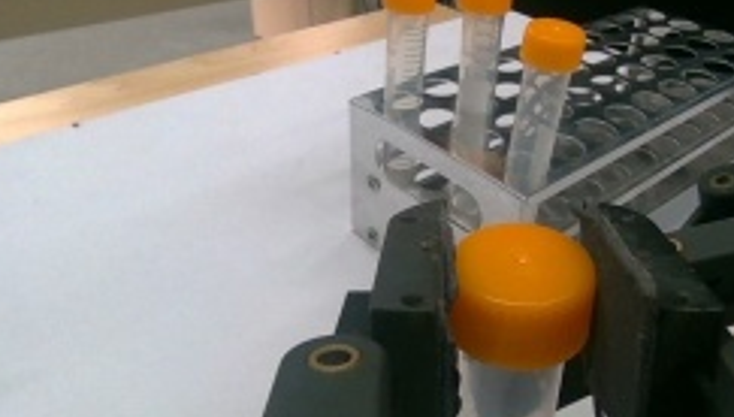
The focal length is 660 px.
Input: I need to know: is the orange-capped tube @ (518,339) over 5.5 cm from the camera?
Output: yes
Input: Along the viewing direction, how far away is the point at (28,25) in centimeters? Just the number.
Output: 146.9
Input: How much more remote from the camera is the point at (681,179) than the point at (276,364) in centimeters? Just the number.
Output: 6.0
Input: Order the point at (379,197) and the point at (644,258) by distance to the camera: which is closest?
Output: point at (644,258)
Input: Let me know the depth of the point at (80,373). (in centimeters) Just the number.
Output: 26.2
Input: camera to the point at (342,55) distance pls
(in centimeters) Just the number.
Output: 52.5
